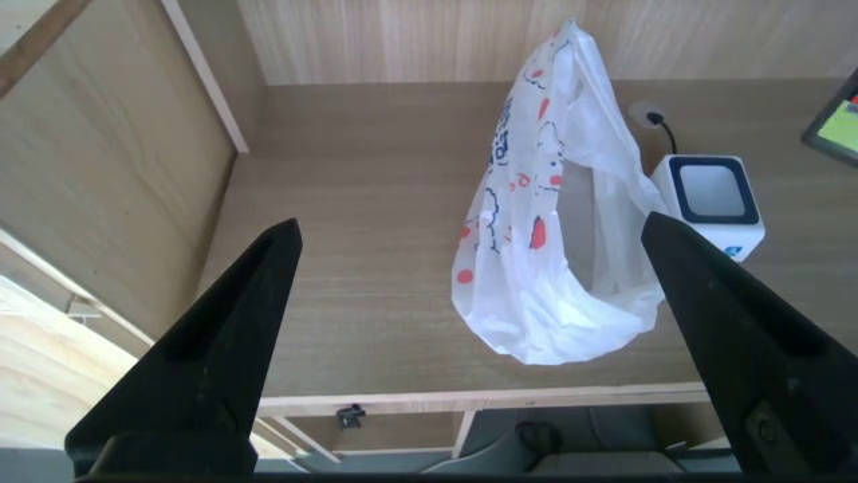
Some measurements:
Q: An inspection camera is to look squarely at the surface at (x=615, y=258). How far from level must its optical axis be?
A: 71 degrees
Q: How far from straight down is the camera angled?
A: 34 degrees
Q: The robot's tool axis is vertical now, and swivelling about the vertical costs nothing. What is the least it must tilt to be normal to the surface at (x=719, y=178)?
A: 9 degrees
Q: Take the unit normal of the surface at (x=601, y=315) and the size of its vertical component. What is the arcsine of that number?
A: 8 degrees
